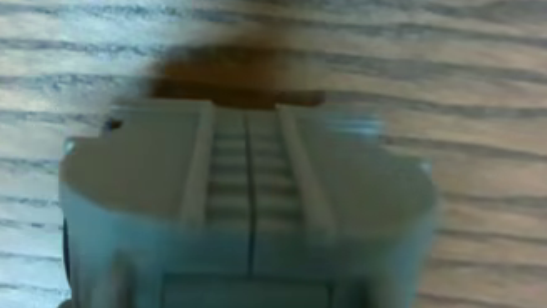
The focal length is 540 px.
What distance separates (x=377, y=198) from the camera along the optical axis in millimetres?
67

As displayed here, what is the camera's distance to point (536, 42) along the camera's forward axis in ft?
0.392

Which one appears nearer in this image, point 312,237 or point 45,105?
point 312,237

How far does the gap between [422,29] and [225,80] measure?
0.139 ft

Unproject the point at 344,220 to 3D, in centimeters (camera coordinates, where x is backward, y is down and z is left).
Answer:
(-6.1, 0.7, -0.8)

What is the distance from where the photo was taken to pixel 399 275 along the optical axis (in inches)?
2.43

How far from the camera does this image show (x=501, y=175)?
0.130m

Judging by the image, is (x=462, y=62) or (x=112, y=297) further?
(x=462, y=62)

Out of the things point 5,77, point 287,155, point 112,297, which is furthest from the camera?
point 5,77

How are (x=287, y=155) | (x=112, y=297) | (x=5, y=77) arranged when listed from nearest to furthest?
(x=112, y=297) → (x=287, y=155) → (x=5, y=77)

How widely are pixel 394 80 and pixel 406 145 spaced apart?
0.015m

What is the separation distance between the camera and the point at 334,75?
0.118 m

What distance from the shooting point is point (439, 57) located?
0.390 feet

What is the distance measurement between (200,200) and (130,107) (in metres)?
0.055

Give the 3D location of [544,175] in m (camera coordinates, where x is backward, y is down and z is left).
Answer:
(-0.131, 0.005, -0.061)

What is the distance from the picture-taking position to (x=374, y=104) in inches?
4.78

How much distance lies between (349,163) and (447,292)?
0.078m

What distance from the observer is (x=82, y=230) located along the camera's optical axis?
0.059 metres

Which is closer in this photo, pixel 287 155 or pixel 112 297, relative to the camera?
pixel 112 297

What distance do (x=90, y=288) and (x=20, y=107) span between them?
7.0 centimetres

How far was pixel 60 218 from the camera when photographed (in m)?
0.125

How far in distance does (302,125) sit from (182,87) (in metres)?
0.036

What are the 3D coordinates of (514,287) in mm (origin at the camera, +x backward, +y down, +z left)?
(-141, 33, -59)
